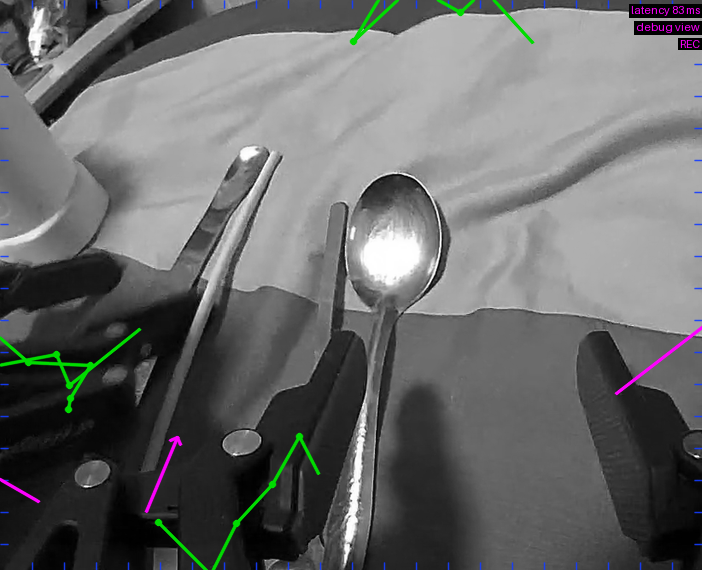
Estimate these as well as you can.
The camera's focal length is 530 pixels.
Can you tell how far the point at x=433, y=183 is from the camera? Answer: 184 millimetres
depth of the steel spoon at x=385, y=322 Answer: 163 millimetres
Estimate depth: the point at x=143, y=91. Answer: 303 millimetres
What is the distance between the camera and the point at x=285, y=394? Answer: 97 millimetres
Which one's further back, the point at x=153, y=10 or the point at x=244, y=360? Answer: the point at x=153, y=10
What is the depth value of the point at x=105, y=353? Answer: 153 millimetres
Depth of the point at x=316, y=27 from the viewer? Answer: 276 millimetres
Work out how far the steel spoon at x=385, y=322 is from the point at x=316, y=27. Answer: 196 millimetres
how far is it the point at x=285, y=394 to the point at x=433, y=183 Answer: 112 millimetres
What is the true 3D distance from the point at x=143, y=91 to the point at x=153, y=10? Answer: 449 millimetres
